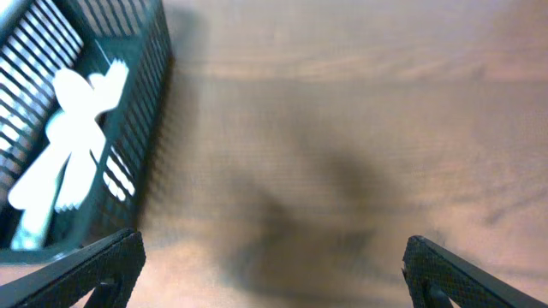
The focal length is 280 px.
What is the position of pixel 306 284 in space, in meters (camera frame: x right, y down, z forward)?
(0.027, 0.102, 0.213)

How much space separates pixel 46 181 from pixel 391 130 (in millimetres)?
327

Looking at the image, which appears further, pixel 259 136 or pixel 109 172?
pixel 259 136

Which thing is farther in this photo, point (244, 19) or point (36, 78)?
point (244, 19)

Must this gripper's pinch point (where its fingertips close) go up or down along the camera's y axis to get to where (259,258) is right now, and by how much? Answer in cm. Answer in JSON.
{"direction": "down", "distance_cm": 5.0}

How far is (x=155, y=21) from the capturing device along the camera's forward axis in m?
0.28

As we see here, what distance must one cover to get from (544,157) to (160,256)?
0.37m

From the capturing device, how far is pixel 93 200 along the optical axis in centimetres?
15.8

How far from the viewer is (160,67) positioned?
0.30m

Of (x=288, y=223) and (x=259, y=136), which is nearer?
(x=288, y=223)

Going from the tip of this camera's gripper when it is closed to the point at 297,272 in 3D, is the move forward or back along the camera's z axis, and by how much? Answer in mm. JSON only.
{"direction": "forward", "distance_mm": 123}

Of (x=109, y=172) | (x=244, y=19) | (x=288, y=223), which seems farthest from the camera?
(x=244, y=19)

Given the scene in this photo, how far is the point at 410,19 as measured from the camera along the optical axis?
1.279 feet

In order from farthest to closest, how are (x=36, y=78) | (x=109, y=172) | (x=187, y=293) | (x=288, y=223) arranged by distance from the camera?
1. (x=36, y=78)
2. (x=288, y=223)
3. (x=187, y=293)
4. (x=109, y=172)

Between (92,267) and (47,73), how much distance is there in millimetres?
292

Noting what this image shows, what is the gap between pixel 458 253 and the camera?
226 mm

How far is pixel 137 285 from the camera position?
0.694 ft

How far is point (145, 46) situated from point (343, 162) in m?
0.21

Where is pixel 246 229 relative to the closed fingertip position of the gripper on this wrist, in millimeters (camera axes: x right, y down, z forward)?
(-21, 30, 140)

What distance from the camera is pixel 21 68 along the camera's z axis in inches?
9.80

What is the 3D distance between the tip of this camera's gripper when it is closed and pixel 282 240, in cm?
14.1

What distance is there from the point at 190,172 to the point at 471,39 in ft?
1.31

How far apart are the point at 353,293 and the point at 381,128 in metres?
0.16

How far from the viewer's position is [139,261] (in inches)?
3.90

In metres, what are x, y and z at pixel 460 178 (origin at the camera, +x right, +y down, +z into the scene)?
(0.179, 0.024, 0.262)

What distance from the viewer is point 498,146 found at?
28.1 centimetres

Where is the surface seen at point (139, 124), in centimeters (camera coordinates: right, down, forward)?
(-11.4, -2.4, 24.0)
